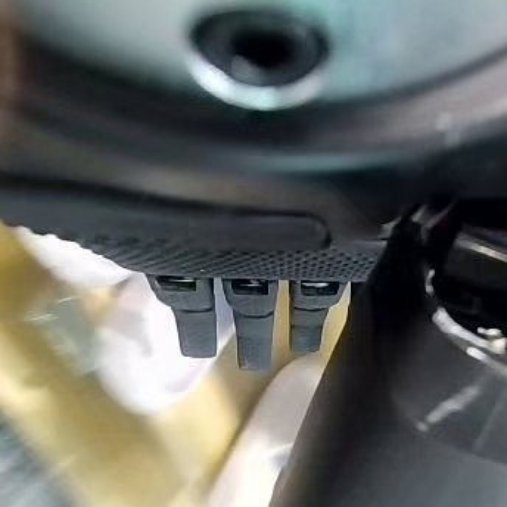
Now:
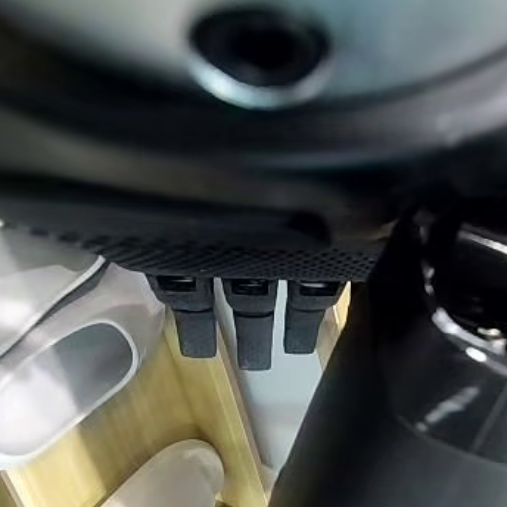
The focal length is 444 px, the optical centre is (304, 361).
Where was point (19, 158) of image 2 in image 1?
on the gripper
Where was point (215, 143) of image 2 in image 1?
on the gripper
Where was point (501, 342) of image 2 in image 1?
on the gripper
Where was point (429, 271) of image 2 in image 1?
on the gripper
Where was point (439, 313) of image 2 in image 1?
on the gripper
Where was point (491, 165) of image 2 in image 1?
on the gripper
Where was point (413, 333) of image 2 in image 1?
on the gripper
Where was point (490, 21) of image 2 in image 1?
on the gripper
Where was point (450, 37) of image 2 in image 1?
on the gripper
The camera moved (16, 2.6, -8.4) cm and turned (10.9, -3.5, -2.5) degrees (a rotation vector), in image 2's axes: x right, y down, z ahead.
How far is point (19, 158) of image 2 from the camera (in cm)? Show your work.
Same point in image 1: it moves with the camera, so can't triangulate
Depth by eye ≈ 5.0 cm
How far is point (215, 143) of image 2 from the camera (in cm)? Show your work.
Same point in image 1: it moves with the camera, so can't triangulate
Depth by eye ≈ 4.7 cm
